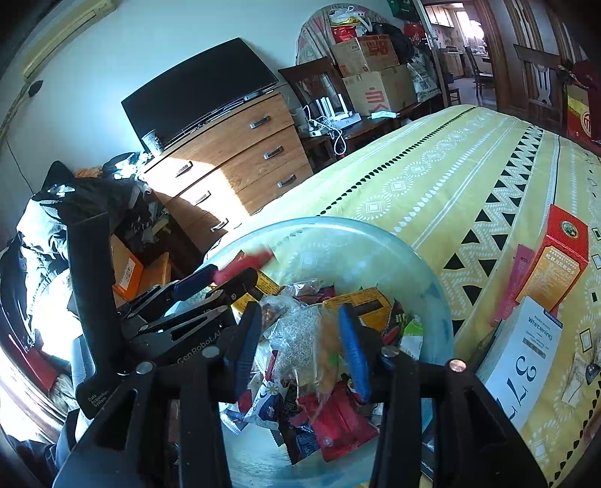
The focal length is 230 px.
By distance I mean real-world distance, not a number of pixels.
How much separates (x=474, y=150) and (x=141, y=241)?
54.53 inches

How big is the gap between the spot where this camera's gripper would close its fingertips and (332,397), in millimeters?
111

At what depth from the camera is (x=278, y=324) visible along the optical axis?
253mm

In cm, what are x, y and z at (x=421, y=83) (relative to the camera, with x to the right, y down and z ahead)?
(93.8, -129.4, 125.0)

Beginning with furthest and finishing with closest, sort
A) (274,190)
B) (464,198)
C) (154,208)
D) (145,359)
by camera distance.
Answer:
(274,190), (154,208), (464,198), (145,359)

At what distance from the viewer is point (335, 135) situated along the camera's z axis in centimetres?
119.1

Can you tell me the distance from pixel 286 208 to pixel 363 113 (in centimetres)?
122.0

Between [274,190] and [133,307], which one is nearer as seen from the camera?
[133,307]

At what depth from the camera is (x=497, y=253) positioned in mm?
295

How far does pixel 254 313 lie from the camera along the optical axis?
0.104m

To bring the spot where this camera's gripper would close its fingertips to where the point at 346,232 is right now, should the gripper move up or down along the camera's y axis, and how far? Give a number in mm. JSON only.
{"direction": "up", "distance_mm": 60}

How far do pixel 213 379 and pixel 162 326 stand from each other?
8.3 cm

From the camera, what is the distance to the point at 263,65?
1012mm

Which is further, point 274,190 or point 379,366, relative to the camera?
point 274,190

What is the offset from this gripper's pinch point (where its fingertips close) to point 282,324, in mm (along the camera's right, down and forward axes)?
(-21, 47, 120)

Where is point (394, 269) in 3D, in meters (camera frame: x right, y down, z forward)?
(0.109, 0.023, 0.251)

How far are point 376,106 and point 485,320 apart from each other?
4.820ft

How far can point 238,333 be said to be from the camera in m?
0.085

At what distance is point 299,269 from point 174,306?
0.253m

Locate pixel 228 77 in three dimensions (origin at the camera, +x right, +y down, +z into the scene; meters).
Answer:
(-0.399, -0.958, 0.969)

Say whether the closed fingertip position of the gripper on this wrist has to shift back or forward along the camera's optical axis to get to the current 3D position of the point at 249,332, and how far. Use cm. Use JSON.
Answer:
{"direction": "back", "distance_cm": 4.0}

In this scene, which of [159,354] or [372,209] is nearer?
[159,354]

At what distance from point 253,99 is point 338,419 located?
1.200 m

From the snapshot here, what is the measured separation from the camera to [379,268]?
278 millimetres

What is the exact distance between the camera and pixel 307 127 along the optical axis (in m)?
1.240

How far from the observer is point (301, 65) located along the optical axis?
119.7 centimetres

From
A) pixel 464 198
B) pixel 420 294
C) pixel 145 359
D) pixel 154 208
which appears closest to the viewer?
pixel 145 359
